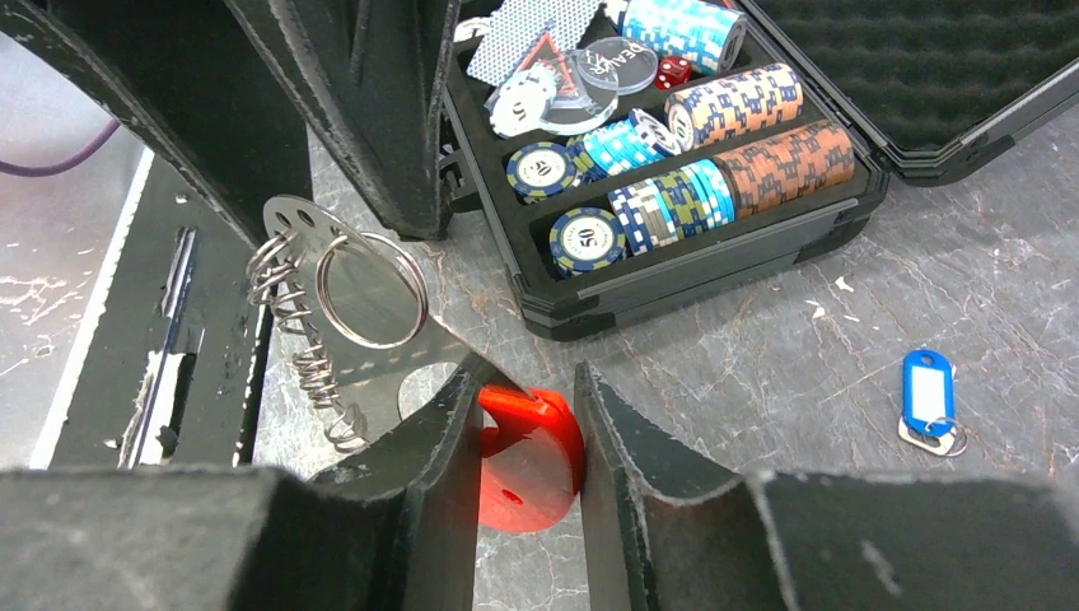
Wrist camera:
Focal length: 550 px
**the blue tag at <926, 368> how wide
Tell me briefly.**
Around 2.3 cm, I'd say.

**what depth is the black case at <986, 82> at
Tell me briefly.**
Approximately 28.5 cm.

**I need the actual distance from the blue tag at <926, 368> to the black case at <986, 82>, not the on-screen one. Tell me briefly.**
Looks like 15.3 cm.

